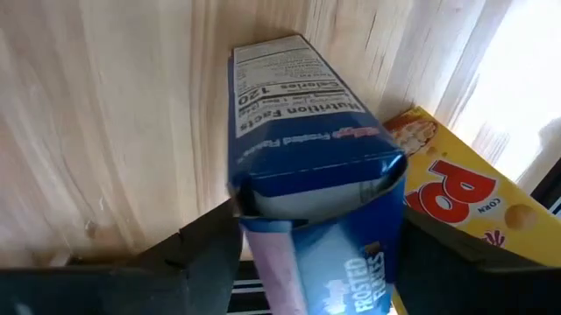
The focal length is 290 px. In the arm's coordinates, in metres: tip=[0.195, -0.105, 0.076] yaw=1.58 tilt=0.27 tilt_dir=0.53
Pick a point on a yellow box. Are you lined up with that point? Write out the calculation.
Yellow box: at (464, 201)
Going straight down, the gripper lands at: (311, 205)
Gap right in the image ≈ 0.078 m
Gap up in the image ≈ -0.017 m
Image right, in the arm's axes = (cos(yaw), sin(yaw)) = (cos(1.58), sin(1.58)) = (-0.009, 1.000)
Image up, in the arm's axes = (-sin(yaw), cos(yaw)) = (-1.000, -0.009)
Move = gap right · image right + gap up · image up = 0.078 · (-0.009, 1.000) + (-0.017) · (-1.000, -0.009) = (0.016, 0.078) m
Target = tip + move = (0.195, -0.105) + (0.016, 0.078) = (0.211, -0.027) m
Length of the move = √(0.016² + 0.078²) = 0.080 m
Lined up (within 0.02 m)? 0.080 ≥ 0.02, so no
